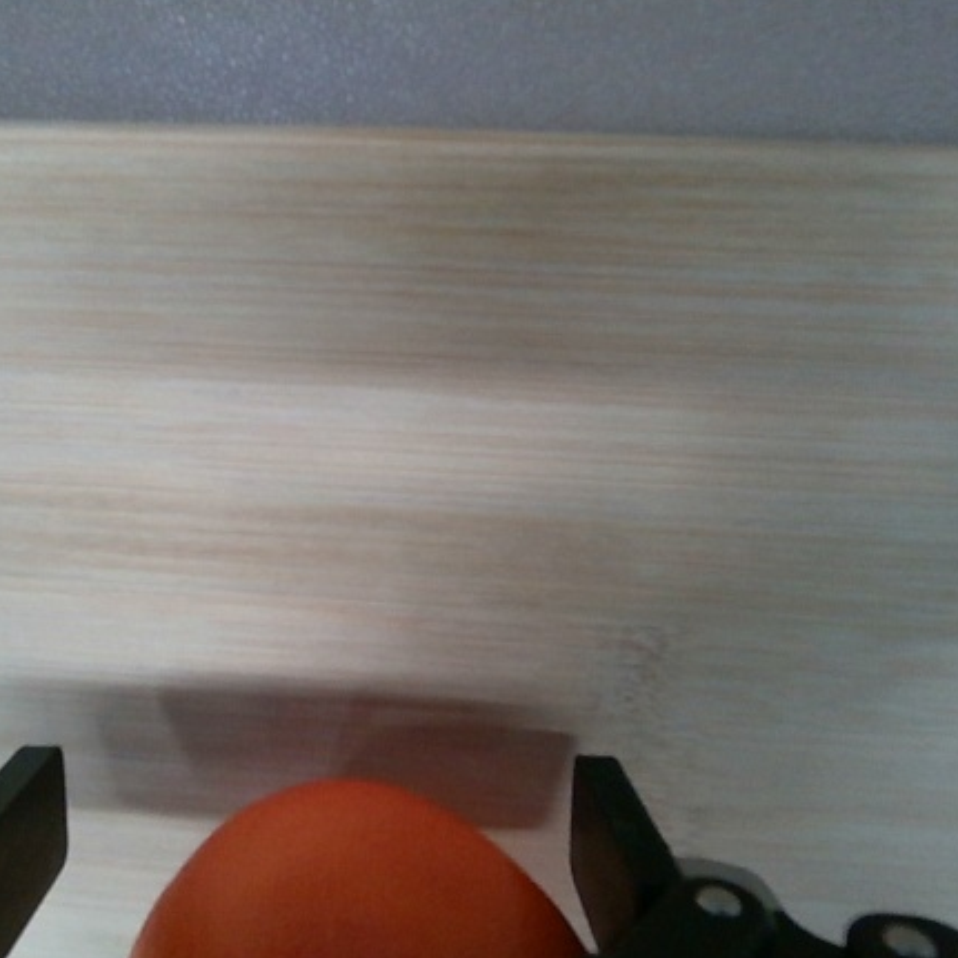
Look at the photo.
Vertical misalignment, gripper frame, to the wooden cutting board at (225,465): how much and which way?
[a] down: 66 millimetres
[b] up: 66 millimetres
Answer:
b
How far left or right should I steer the arm to line up with the wooden cutting board at (225,465)? Roughly is fine.
Answer:
left: 13 millimetres
Hey, is the orange at (338,890) within 90 millimetres of your fingertips right now?
[a] No
[b] Yes
Answer:
b
I'd like the distance from the camera to the wooden cutting board at (225,465).
[a] 136 millimetres
[b] 296 millimetres
Answer:
a
